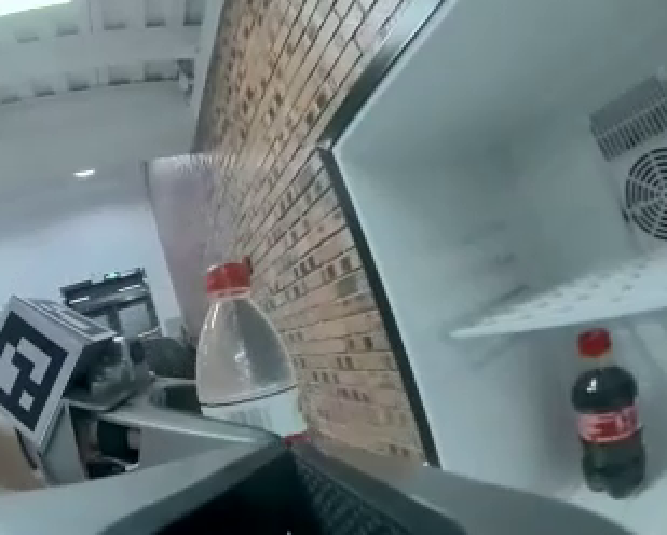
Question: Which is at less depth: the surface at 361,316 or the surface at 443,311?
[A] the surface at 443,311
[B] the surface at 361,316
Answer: [A] the surface at 443,311

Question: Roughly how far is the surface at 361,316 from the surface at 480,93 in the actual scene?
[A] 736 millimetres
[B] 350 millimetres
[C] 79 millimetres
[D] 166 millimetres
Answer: [A] 736 millimetres

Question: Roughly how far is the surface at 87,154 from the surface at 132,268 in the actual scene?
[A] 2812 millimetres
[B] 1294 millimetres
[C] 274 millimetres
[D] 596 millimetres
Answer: [A] 2812 millimetres

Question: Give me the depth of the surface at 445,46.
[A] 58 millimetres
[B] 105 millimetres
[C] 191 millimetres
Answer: [C] 191 millimetres

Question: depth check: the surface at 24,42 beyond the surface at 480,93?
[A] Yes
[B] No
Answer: [A] Yes

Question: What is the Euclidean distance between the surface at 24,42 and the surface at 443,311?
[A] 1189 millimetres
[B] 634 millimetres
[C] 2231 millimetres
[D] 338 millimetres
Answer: [C] 2231 millimetres

